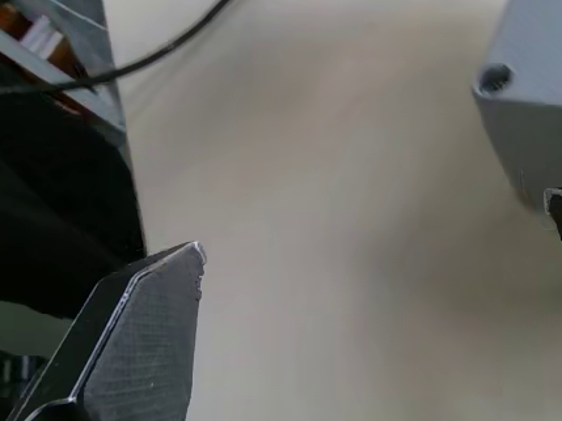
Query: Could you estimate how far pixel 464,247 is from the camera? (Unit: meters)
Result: Roughly 0.143 meters.
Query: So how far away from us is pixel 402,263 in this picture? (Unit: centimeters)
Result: Roughly 15.0 centimeters.
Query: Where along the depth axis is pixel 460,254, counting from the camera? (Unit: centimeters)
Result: Roughly 14.3 centimeters.
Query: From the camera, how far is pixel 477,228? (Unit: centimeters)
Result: Roughly 14.4 centimeters.
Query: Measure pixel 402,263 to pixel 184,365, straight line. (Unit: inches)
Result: Roughly 3.2 inches.
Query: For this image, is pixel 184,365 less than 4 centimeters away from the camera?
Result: Nope.
